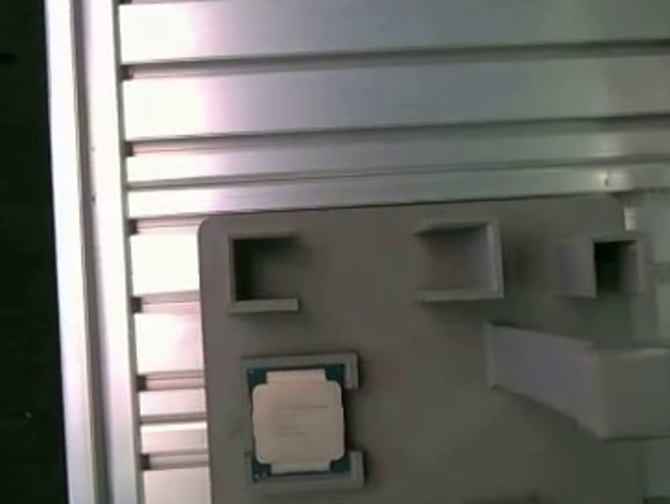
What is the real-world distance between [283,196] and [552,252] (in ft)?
0.46

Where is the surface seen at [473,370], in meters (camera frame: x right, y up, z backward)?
(0.069, -0.060, -0.375)

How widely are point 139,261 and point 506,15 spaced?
23.0 centimetres

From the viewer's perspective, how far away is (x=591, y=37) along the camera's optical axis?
39.3cm

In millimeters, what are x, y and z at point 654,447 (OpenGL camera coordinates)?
(164, -101, -388)

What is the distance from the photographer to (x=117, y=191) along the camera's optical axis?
0.37 m

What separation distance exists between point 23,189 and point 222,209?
93.6 centimetres

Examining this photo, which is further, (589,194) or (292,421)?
(589,194)

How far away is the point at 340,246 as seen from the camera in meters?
0.37

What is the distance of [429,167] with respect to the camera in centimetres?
38.4

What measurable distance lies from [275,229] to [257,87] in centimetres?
8.8

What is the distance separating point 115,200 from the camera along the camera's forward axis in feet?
1.21

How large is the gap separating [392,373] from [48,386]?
95.9cm

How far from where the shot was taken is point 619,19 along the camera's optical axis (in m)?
0.39

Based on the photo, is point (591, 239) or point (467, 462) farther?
point (467, 462)

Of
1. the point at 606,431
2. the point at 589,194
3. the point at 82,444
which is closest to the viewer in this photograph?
the point at 606,431

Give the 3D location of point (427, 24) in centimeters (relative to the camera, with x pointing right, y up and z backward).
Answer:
(4.8, 11.8, -38.6)

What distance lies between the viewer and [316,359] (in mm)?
356

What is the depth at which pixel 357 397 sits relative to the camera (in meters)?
0.37

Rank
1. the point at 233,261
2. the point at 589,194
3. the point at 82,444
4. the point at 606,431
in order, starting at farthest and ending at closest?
the point at 589,194 > the point at 82,444 > the point at 233,261 > the point at 606,431

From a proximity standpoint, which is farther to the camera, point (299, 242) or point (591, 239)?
point (299, 242)

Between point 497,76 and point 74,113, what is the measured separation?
0.720ft

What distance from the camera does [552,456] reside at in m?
0.38
